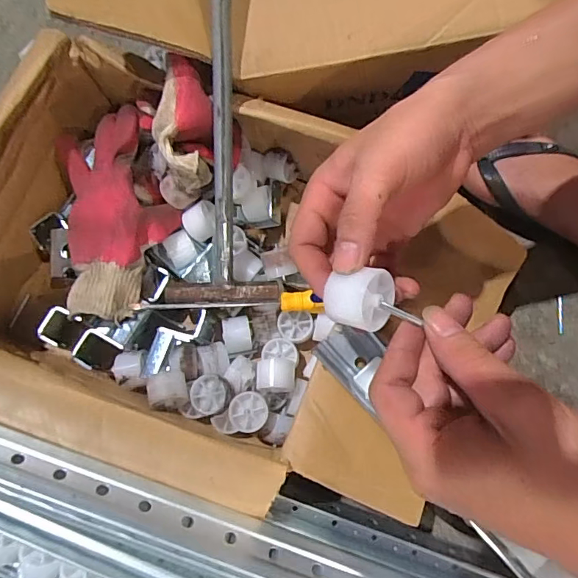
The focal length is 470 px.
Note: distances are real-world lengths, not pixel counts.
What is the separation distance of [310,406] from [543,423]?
0.622 ft

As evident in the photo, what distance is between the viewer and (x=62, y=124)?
46.5 centimetres

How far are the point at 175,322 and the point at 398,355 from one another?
0.997 feet

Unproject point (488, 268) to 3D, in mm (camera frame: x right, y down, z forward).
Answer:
(178, -18, 415)

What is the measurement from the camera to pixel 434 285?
1.320 feet

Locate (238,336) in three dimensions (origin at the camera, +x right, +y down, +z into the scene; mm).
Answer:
(-49, 46, 452)

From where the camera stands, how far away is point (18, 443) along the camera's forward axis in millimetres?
388

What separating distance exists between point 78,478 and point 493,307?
1.256ft

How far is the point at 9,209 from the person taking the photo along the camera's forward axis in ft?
1.499

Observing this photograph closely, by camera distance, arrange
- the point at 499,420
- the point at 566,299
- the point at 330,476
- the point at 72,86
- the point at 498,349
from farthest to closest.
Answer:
1. the point at 566,299
2. the point at 72,86
3. the point at 330,476
4. the point at 498,349
5. the point at 499,420

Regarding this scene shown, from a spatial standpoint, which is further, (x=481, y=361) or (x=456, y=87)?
(x=456, y=87)

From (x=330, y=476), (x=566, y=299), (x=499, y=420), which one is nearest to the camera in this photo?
(x=499, y=420)

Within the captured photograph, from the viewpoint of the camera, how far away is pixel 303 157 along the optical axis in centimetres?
46.1

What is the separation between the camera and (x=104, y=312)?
0.417 m

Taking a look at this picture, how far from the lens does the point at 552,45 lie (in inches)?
10.12

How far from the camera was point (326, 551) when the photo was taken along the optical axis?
37.7 centimetres

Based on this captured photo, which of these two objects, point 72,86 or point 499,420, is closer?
point 499,420

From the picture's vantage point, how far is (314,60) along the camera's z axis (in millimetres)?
389

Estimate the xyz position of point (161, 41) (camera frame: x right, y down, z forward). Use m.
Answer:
(-0.099, -0.191, 0.360)

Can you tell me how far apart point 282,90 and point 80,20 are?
0.538ft

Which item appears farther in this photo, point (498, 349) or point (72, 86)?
point (72, 86)

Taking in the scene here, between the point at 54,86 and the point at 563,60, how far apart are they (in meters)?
0.414

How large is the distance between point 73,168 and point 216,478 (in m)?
0.321
